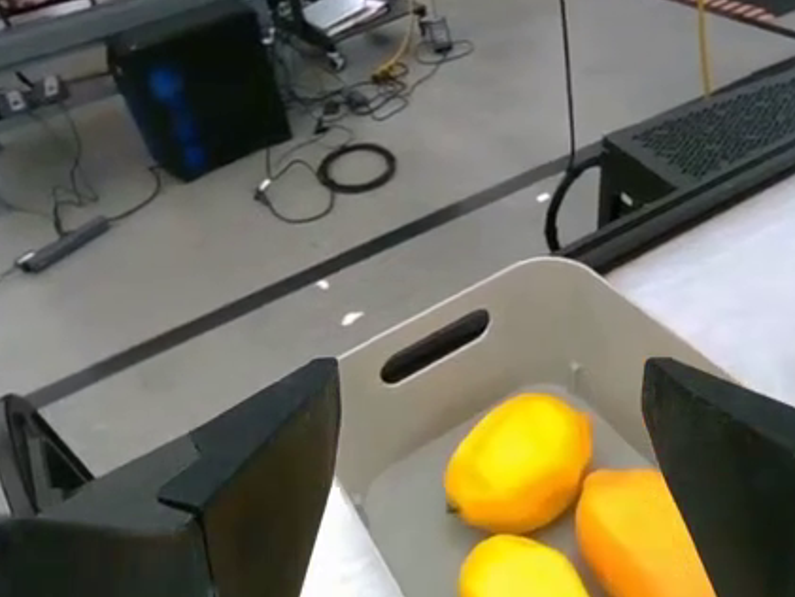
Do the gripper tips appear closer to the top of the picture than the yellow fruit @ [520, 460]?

yes

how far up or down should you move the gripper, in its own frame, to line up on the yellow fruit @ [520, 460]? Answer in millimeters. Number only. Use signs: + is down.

96

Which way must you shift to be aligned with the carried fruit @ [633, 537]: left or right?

right

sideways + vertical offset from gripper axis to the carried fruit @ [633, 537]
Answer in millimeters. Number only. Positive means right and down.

(61, 103)

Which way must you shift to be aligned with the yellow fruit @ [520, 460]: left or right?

right

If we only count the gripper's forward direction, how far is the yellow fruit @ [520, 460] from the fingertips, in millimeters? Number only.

116

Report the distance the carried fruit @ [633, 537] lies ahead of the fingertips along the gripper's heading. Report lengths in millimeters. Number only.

79

